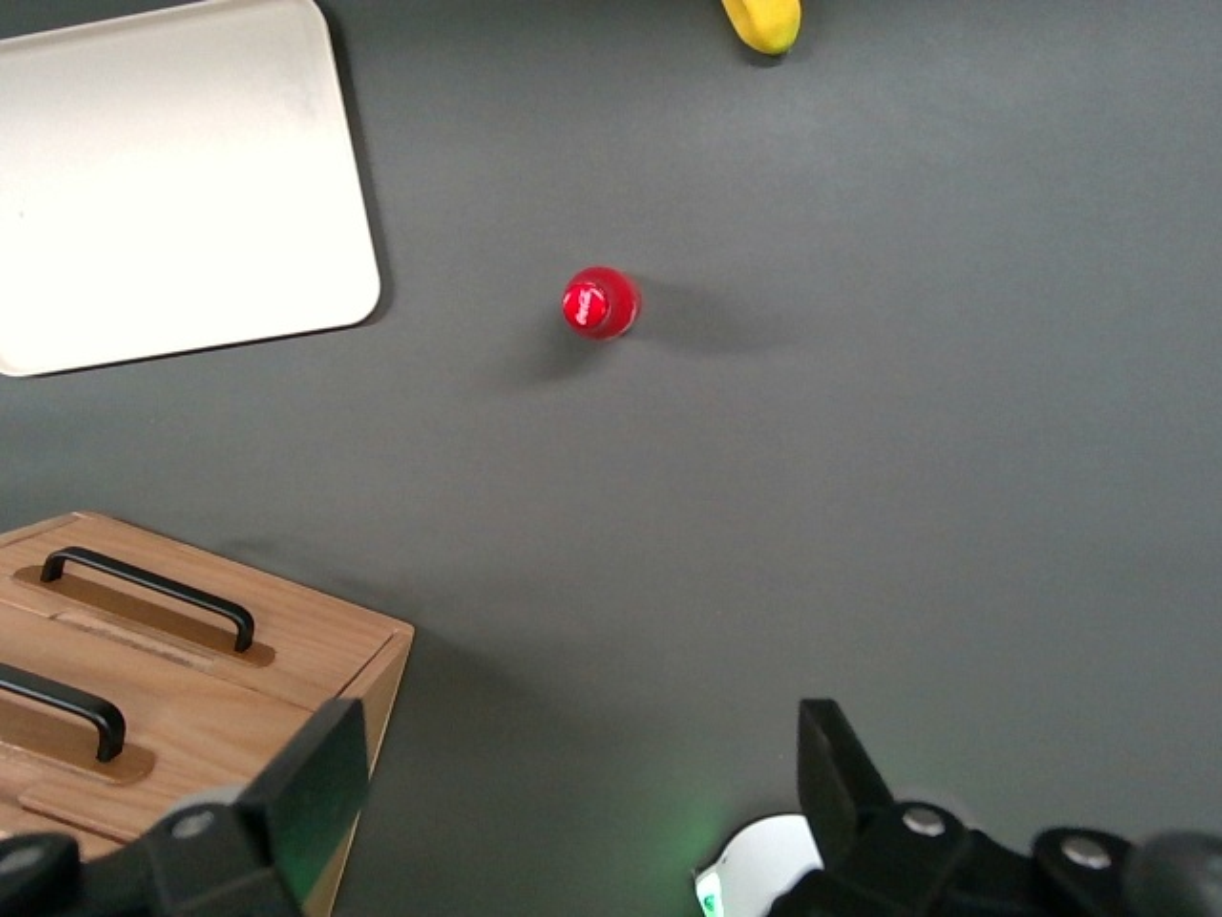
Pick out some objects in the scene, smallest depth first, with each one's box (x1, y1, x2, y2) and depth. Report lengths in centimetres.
1. red bottle: [561, 266, 642, 340], 46.6 cm
2. wooden drawer box: [0, 514, 412, 858], 55.2 cm
3. white tray: [0, 0, 380, 376], 63.0 cm

